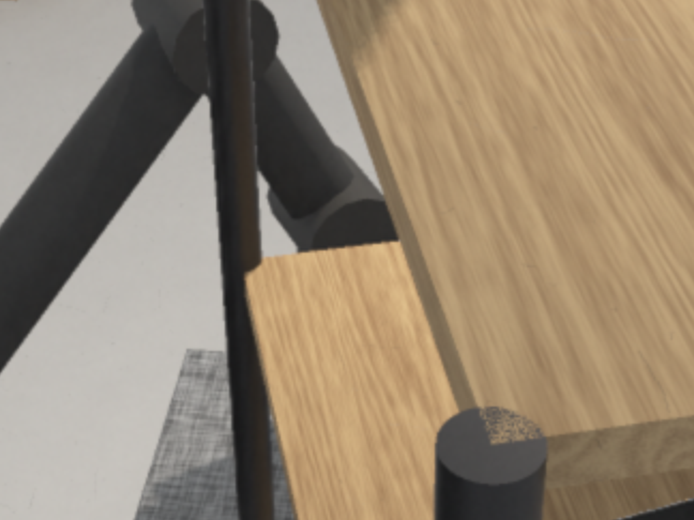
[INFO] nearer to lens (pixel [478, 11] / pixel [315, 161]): Pixel [478, 11]
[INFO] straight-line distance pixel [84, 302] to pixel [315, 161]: 144 centimeters
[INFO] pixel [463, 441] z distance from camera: 31 centimeters
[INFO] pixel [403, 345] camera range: 79 centimeters
